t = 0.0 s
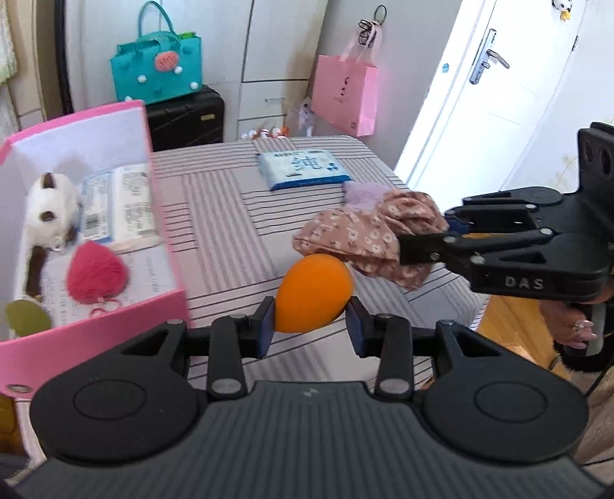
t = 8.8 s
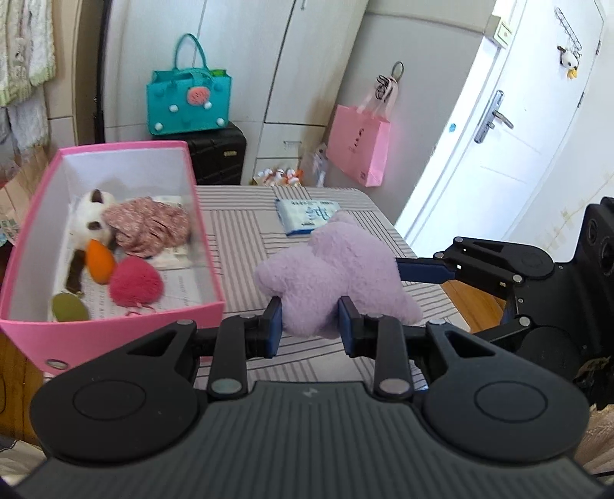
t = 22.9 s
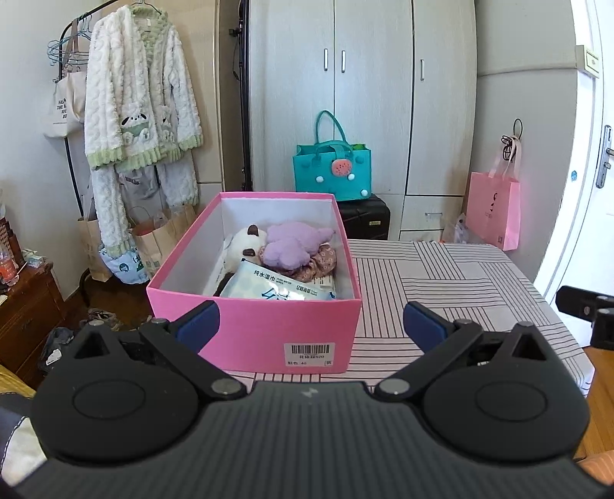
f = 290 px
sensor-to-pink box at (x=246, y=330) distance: 10.0 inches.
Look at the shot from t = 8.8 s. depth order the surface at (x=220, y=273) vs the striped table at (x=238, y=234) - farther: The striped table at (x=238, y=234).
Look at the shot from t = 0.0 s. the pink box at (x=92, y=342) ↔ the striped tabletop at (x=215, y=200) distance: 9.9 inches.
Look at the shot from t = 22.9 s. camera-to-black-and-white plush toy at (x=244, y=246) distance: 16.4 inches.
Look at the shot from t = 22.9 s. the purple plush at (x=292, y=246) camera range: 15.3 inches.
